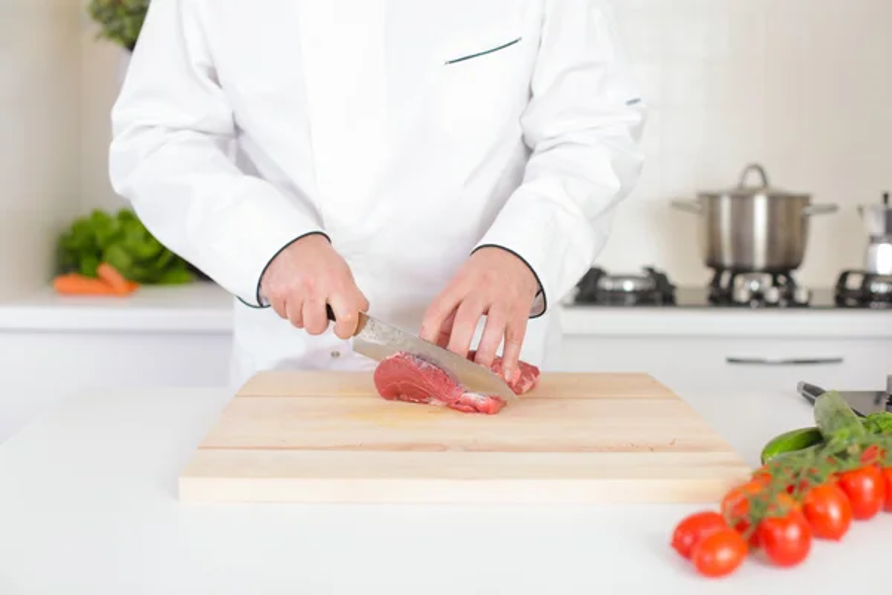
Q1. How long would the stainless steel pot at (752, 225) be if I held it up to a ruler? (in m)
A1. 0.267 m

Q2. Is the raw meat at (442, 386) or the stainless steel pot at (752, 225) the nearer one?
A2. the raw meat

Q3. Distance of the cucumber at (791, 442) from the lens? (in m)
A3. 1.660 m

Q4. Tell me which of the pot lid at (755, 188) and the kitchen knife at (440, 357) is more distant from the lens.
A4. the pot lid

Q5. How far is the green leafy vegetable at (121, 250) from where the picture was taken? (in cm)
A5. 282.8 cm

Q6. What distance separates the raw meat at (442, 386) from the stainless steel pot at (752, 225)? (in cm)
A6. 110.2 cm

